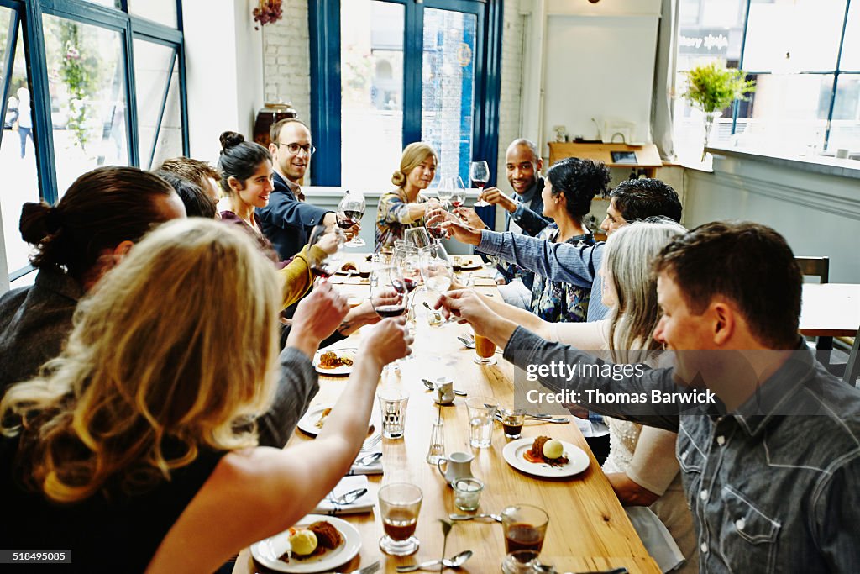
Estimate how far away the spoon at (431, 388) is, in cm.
221.7
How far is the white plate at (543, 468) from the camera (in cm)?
173.0
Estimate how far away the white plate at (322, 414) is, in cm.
190.3
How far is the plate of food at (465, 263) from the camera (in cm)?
438.5
